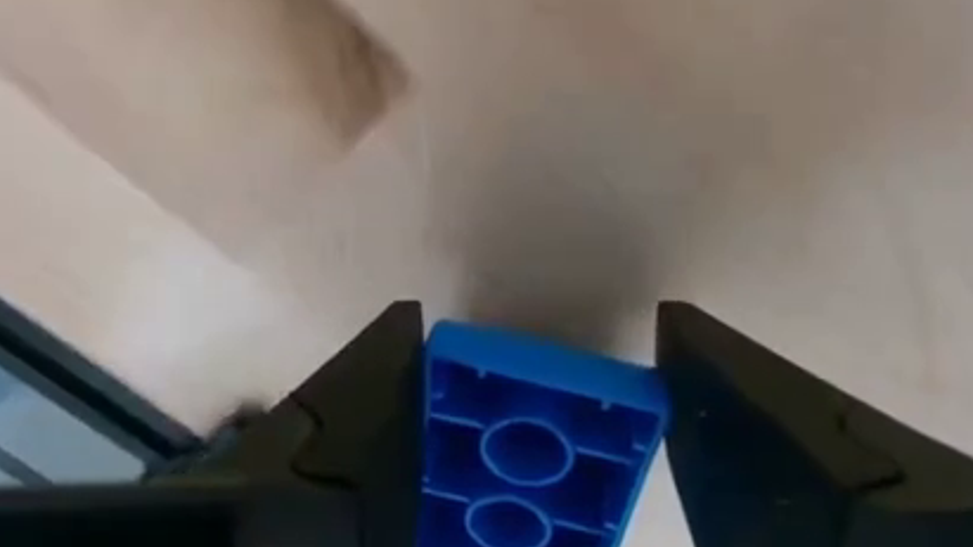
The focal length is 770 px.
Question: Does the blue brick at x=526, y=467 lie closer than 0.8 cm to the tips of the claw?
Answer: No.

